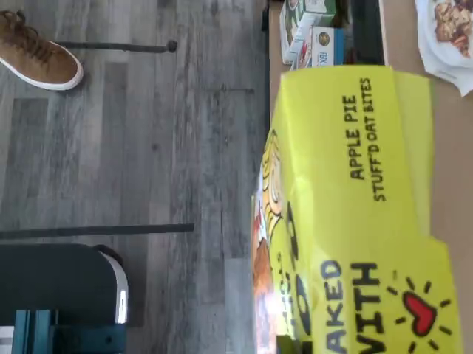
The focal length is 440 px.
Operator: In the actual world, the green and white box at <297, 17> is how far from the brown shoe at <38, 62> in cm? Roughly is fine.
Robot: 60 cm.
